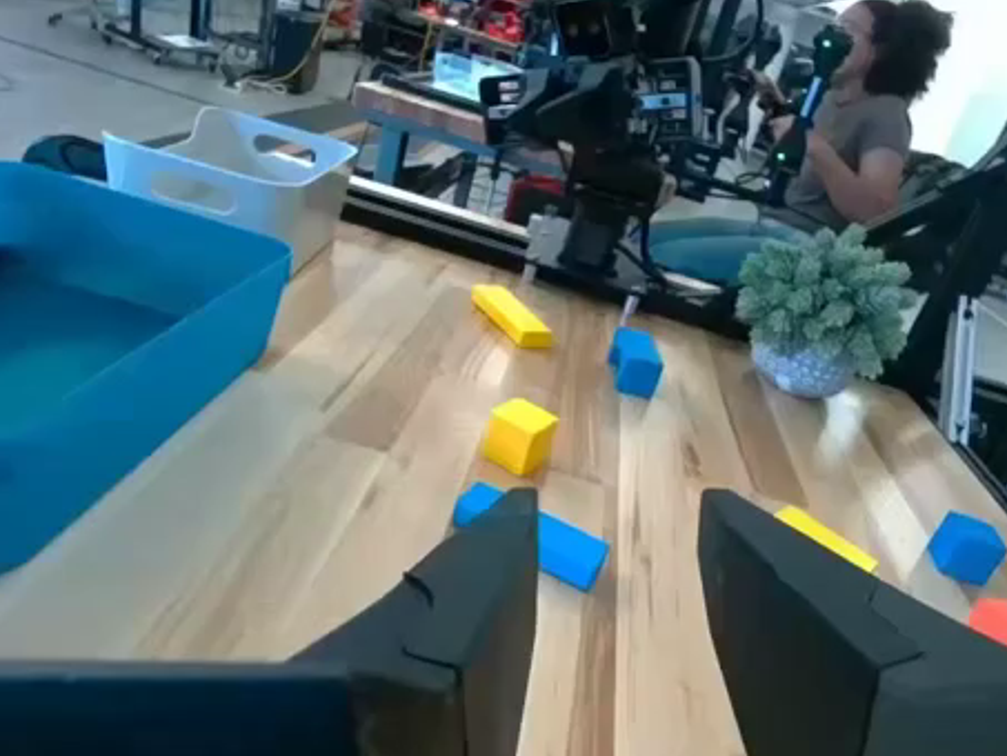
Which direction, right or left, would a robot push the blue bar block at pixel column 572, row 550 to get it to the teal bin at pixel column 63, row 305?
[1] left
[2] right
Answer:
[1] left
If the blue bar block at pixel column 572, row 550 marks the destination, how far should the yellow cube at pixel column 523, row 425 travel left/right, up/down and forward/back as the camera sees it?
[1] 0.027 m left; 0.057 m up; 0.064 m back
[2] 0.027 m left; 0.057 m down; 0.064 m back
[3] 0.027 m right; 0.057 m down; 0.064 m back
[4] 0.027 m right; 0.057 m up; 0.064 m back
Answer:
[3] 0.027 m right; 0.057 m down; 0.064 m back
Is the yellow cube at pixel column 523, row 425 down or up from the teal bin at pixel column 63, row 305 as it appears in the image?
[1] down
[2] up
Answer:
[1] down
Is the yellow cube at pixel column 523, row 425 too wide for gripper fingers that max out at 0.08 m?
[1] Yes
[2] No
Answer:
[2] No
